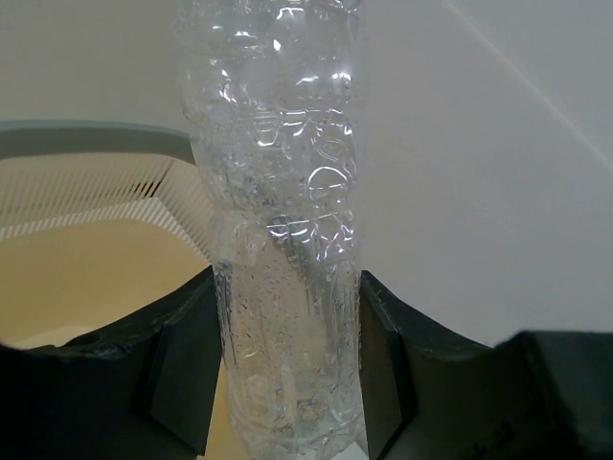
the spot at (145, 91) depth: 0.521 m
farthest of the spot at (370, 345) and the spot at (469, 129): the spot at (469, 129)
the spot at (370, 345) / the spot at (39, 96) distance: 0.480 m
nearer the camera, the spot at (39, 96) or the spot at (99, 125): the spot at (99, 125)
